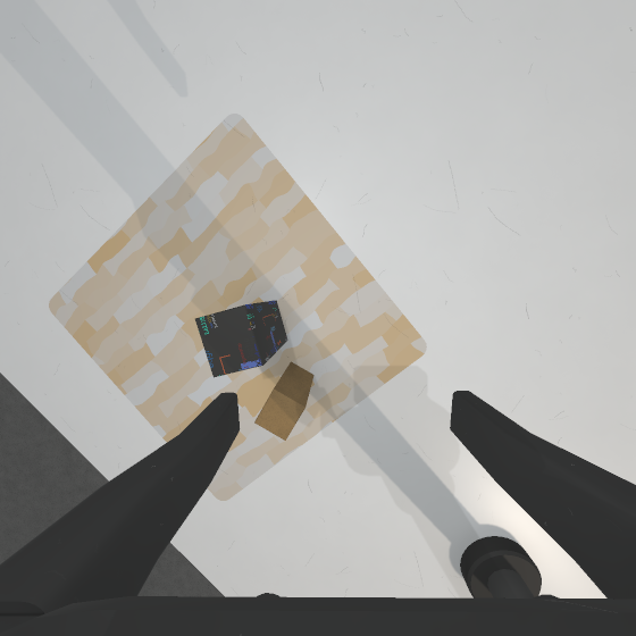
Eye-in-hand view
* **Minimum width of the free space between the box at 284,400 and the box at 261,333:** 2.8 cm
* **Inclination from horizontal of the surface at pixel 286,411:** 0 deg
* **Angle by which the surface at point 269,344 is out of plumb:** 0 deg
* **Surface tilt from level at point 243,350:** 0 deg
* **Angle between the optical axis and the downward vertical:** 8 deg
